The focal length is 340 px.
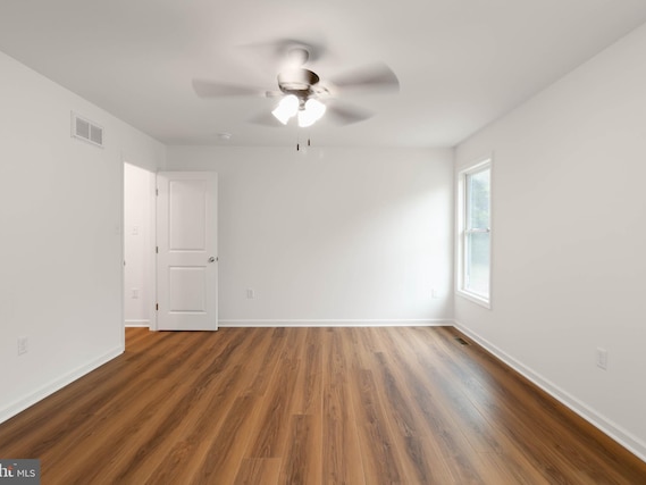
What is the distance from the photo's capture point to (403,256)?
4.73 m

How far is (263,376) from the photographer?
302cm

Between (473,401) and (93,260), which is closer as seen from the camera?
(473,401)

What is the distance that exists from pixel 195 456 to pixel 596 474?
2.18 meters

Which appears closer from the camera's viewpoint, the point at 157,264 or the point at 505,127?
the point at 505,127

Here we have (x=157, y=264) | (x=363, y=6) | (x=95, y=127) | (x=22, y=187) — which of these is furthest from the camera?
(x=157, y=264)

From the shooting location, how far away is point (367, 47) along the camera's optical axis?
2172mm

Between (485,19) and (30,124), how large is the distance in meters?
3.16

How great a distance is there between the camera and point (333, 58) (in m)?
2.28

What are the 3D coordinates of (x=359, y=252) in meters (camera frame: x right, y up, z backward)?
(0.51, -0.14, -4.72)

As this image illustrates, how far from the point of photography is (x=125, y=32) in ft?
6.63

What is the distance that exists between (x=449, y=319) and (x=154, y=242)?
4145 mm

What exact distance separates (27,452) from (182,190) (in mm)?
3129

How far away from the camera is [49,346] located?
2.67 metres

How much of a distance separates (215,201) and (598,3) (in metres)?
3.98

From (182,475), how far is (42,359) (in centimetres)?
168

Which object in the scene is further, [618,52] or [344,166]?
[344,166]

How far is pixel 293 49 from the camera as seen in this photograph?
2146 mm

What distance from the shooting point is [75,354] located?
297 cm

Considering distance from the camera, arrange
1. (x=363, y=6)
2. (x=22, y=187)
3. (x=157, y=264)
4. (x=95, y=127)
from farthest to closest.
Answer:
(x=157, y=264), (x=95, y=127), (x=22, y=187), (x=363, y=6)

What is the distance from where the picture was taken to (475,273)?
4.38 m

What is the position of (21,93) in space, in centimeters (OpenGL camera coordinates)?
(-216, 107, -243)

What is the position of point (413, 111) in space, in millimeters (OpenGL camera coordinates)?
(894, 1282, -3308)
